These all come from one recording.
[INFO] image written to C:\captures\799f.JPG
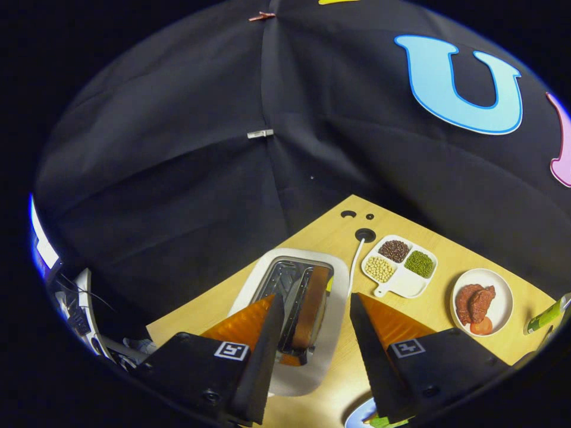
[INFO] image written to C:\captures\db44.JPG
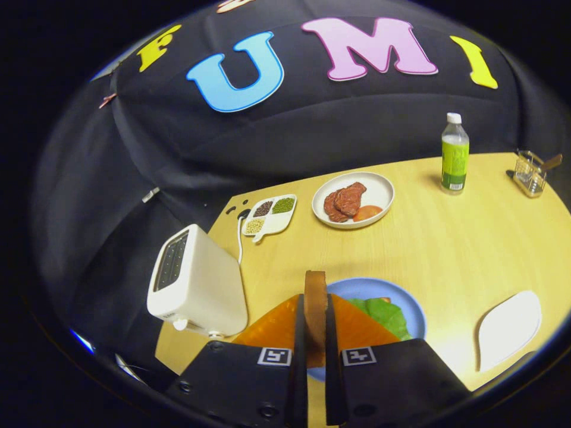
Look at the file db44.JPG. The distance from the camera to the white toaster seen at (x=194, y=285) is 25 cm.
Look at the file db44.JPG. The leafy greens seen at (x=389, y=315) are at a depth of 20 cm.
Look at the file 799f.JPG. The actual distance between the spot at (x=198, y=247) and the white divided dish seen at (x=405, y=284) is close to 73 cm.
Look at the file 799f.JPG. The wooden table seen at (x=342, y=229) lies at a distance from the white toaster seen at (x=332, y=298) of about 35 cm.
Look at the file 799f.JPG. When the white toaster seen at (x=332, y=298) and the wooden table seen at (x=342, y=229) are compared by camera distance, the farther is the wooden table.
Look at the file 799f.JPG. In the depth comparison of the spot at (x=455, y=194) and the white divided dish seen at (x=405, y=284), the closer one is the white divided dish seen at (x=405, y=284).
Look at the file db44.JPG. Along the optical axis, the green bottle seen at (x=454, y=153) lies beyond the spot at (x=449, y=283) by 5 cm.
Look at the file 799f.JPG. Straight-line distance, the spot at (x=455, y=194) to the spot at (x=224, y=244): 86 cm.
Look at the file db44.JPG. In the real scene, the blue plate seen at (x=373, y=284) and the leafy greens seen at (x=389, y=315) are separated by 7 cm, point to point.
